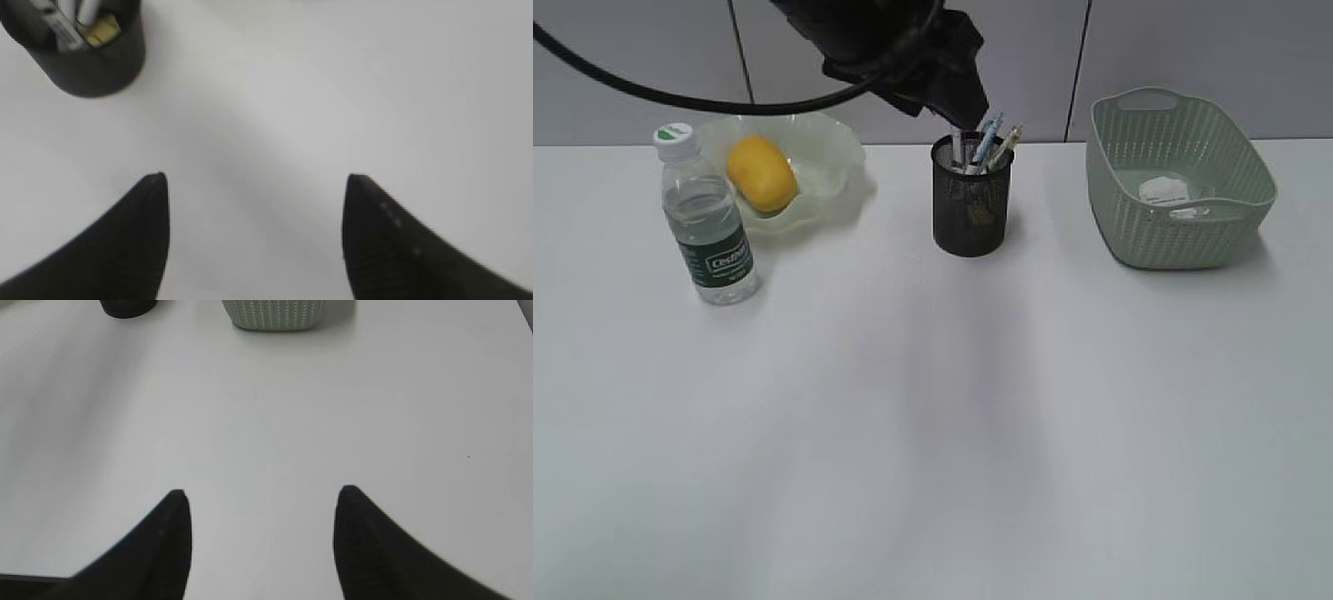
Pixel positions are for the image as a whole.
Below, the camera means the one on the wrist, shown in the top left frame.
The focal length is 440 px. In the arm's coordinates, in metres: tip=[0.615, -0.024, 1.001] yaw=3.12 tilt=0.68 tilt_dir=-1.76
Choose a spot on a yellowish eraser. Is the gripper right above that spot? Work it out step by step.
Yellowish eraser: at (102, 29)
Spot straight below the gripper: (208, 218)
Gap right in the image ≈ -0.084 m
Gap up in the image ≈ 0.132 m
Image right, in the arm's axes = (cos(yaw), sin(yaw)) = (cos(3.12), sin(3.12)) = (-1.000, 0.022)
Image up, in the arm's axes = (-sin(yaw), cos(yaw)) = (-0.022, -1.000)
Move = gap right × image right + gap up × image up = -0.084 × (-1.000, 0.022) + 0.132 × (-0.022, -1.000) = (0.081, -0.134) m
New position = tip + move = (0.615, -0.024) + (0.081, -0.134) = (0.696, -0.158) m
Distance to move = √(0.081² + (-0.134)²) = 0.157 m
Lined up (within 0.02 m)? 0.157 ≥ 0.02, so no
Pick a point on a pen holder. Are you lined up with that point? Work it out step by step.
Pen holder: at (75, 40)
Spot straight below the gripper: (208, 218)
Gap right in the image ≈ -0.096 m
Gap up in the image ≈ 0.114 m
Image right, in the arm's axes = (cos(yaw), sin(yaw)) = (cos(3.12), sin(3.12)) = (-1.000, 0.022)
Image up, in the arm's axes = (-sin(yaw), cos(yaw)) = (-0.022, -1.000)
Move = gap right × image right + gap up × image up = -0.096 × (-1.000, 0.022) + 0.114 × (-0.022, -1.000) = (0.093, -0.116) m
New position = tip + move = (0.615, -0.024) + (0.093, -0.116) = (0.708, -0.140) m
Distance to move = √(0.093² + (-0.116)²) = 0.149 m
Lined up (within 0.02 m)? 0.149 ≥ 0.02, so no
